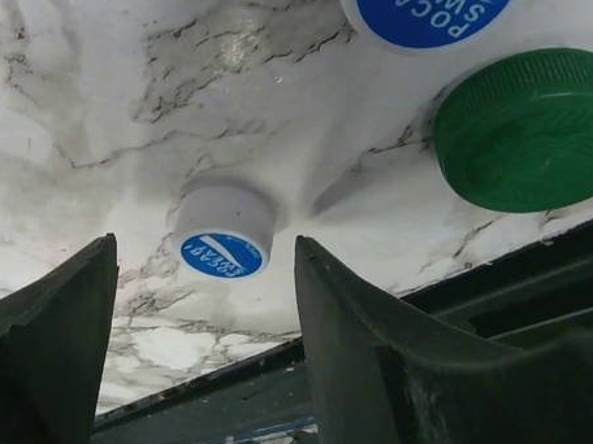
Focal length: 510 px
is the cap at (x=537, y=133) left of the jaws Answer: no
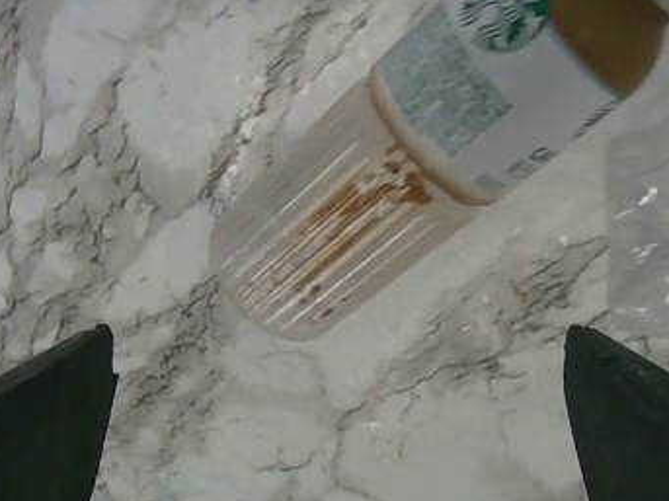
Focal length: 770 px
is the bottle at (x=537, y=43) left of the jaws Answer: no
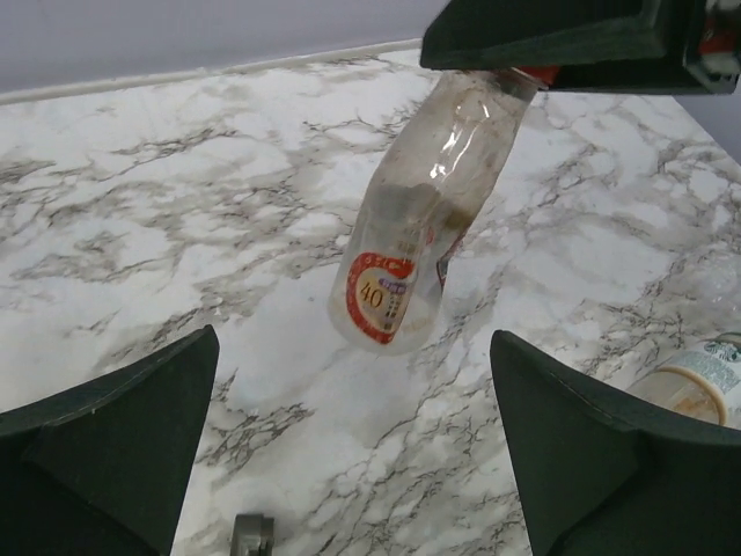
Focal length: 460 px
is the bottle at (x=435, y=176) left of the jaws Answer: no
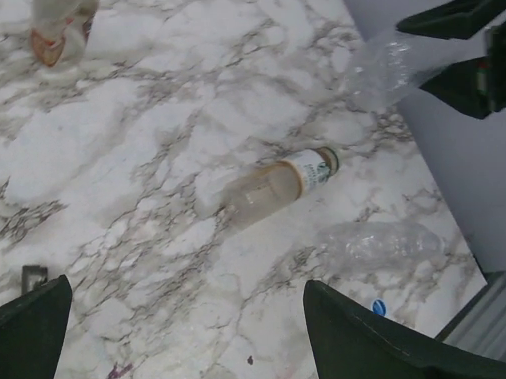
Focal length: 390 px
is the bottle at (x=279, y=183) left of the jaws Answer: no
